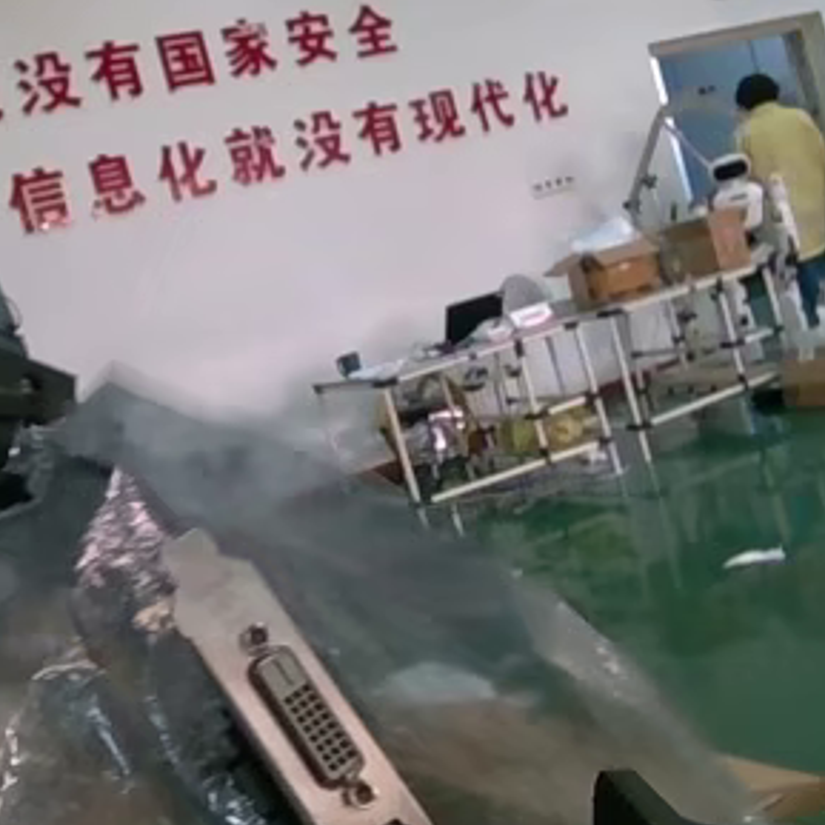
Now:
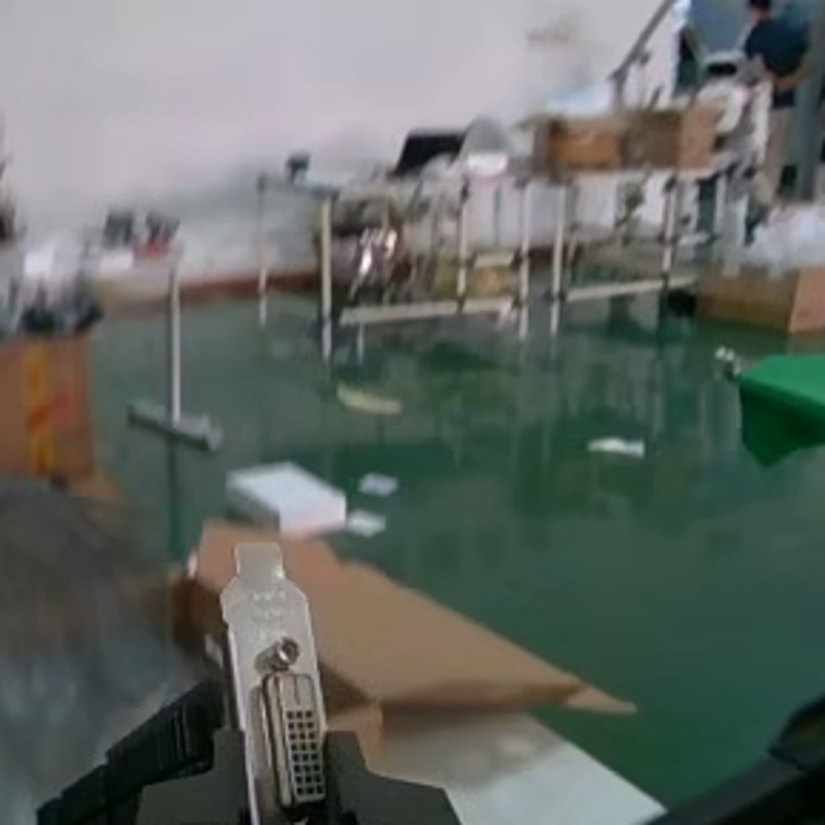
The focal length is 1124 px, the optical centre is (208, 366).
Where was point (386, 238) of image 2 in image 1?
[453, 413]
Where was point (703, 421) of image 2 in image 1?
out of view
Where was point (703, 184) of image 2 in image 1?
[749, 281]
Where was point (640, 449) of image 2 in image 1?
[780, 555]
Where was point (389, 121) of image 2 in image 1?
[424, 304]
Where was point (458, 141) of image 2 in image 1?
[497, 301]
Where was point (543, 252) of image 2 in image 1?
[613, 385]
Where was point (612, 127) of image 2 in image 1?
[642, 250]
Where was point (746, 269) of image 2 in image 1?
[821, 351]
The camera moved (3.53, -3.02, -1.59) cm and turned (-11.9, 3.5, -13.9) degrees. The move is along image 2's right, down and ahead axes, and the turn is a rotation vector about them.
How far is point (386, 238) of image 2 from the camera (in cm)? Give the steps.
Same point in image 1: (453, 413)
Lens distortion: small
Without the rotation = (453, 413) rotated by (11.9, -3.5, 13.9) degrees = (394, 230)
Shift in x = 394 - 386 = 8 px, too small to triangulate
Estimated depth ≈ 490.7 cm
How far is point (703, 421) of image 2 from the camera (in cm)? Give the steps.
Same point in image 1: out of view, so can't triangulate
Estimated depth ≈ 357.2 cm
